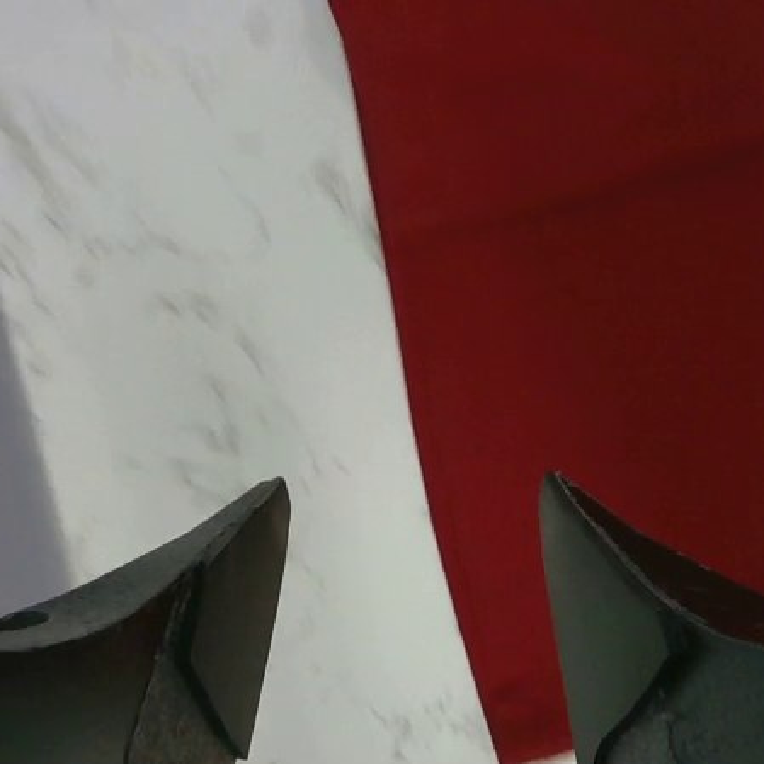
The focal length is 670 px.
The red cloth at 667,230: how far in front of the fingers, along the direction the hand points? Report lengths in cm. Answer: 15.1 centimeters.
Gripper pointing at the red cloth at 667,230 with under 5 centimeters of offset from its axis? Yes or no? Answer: No.
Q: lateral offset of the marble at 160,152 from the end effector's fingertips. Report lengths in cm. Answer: 12.9 centimeters left.
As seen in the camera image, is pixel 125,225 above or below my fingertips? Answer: Above.
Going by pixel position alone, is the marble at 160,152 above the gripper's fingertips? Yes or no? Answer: Yes.
